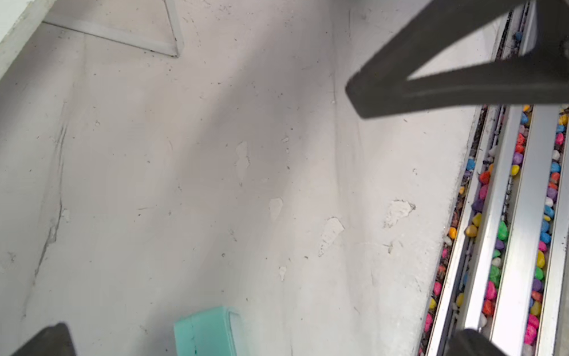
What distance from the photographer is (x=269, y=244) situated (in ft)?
0.991

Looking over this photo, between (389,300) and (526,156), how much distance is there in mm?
178

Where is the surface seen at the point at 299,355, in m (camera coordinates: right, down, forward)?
(0.009, 0.111, 0.278)

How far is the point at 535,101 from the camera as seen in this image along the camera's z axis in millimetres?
125

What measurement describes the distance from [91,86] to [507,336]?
386 mm

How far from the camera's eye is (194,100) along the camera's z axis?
0.342m

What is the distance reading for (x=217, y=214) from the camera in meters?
0.308

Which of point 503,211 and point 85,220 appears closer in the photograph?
point 85,220

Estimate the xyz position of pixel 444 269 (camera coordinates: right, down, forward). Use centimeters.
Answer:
(12.3, 6.4, 31.5)

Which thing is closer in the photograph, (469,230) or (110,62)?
(469,230)

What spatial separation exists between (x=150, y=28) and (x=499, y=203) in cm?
35.4

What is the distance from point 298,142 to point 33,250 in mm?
222

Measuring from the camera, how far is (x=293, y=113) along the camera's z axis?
0.345 m

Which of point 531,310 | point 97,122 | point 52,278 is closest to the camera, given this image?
point 52,278

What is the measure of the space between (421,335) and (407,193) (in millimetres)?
98

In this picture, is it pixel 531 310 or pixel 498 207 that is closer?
pixel 531 310

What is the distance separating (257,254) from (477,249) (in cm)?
17.3

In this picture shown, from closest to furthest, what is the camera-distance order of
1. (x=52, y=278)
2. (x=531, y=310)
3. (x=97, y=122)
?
(x=52, y=278) → (x=531, y=310) → (x=97, y=122)

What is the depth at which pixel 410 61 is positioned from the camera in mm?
114

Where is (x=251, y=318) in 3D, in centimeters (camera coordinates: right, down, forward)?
(-2.4, 9.1, 28.4)

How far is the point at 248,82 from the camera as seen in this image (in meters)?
0.353

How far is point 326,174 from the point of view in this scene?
326 mm

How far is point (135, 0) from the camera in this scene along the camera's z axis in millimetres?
380
